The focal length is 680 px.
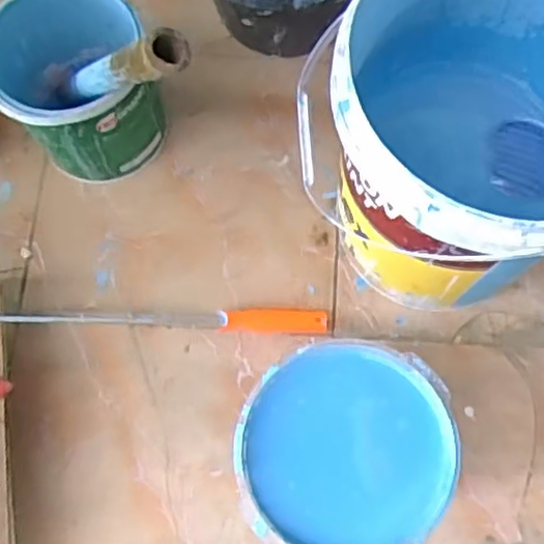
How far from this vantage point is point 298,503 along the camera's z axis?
2.118 feet

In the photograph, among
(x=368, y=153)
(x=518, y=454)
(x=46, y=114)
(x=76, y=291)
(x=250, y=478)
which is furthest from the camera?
(x=76, y=291)

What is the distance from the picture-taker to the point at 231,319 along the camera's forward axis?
2.762 ft

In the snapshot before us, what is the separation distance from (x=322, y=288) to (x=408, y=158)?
209 mm

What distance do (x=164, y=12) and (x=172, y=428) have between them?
0.61m

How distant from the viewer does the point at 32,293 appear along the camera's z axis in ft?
2.96

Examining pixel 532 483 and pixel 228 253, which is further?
pixel 228 253

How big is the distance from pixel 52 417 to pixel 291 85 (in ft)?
1.80

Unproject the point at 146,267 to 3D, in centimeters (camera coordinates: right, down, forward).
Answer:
(-16.6, -0.5, 91.8)

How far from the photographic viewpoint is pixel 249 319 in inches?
33.47

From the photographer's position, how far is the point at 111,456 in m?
0.85

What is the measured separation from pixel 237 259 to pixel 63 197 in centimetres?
25.1

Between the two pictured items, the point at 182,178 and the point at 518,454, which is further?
the point at 182,178

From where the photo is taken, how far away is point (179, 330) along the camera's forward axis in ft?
2.90

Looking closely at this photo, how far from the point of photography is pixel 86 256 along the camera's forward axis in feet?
3.03

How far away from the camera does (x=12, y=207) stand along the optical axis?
93.3 cm

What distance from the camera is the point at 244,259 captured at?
0.92 metres

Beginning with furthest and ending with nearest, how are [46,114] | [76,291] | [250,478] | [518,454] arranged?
[76,291], [518,454], [46,114], [250,478]

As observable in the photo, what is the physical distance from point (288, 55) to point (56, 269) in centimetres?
43.9

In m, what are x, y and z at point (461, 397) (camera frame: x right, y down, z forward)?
(0.241, 0.159, 0.850)

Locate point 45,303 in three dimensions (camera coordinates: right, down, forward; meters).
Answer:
(-0.293, 0.040, 0.901)

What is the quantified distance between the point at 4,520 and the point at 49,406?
0.540 feet

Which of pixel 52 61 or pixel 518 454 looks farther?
pixel 52 61
